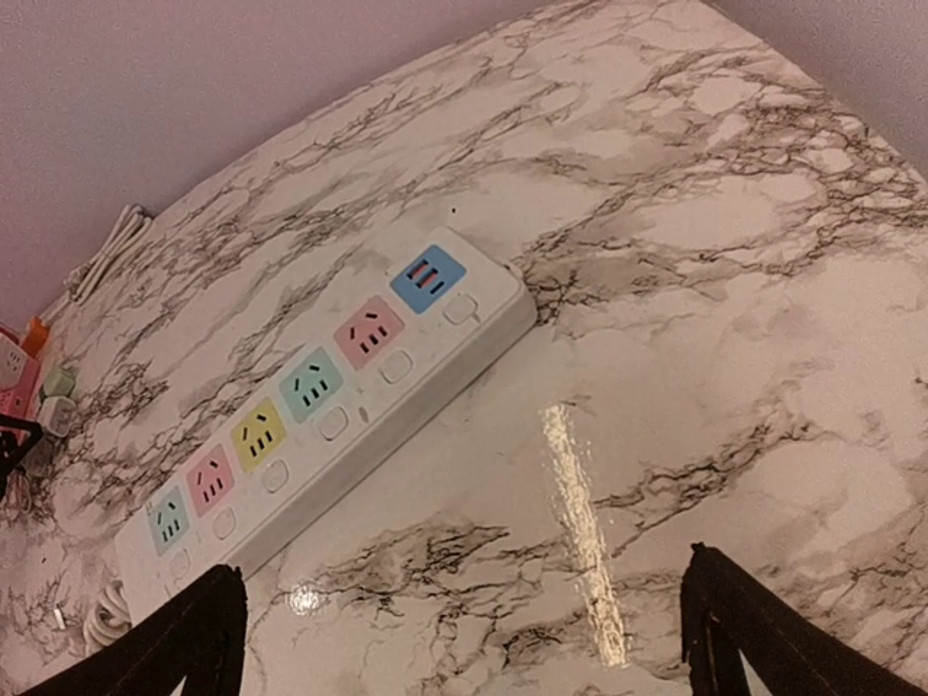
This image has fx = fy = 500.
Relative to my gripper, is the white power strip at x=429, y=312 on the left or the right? left
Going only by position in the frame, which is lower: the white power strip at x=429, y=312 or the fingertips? the fingertips
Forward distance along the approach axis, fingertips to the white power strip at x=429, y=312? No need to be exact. 0.17 metres
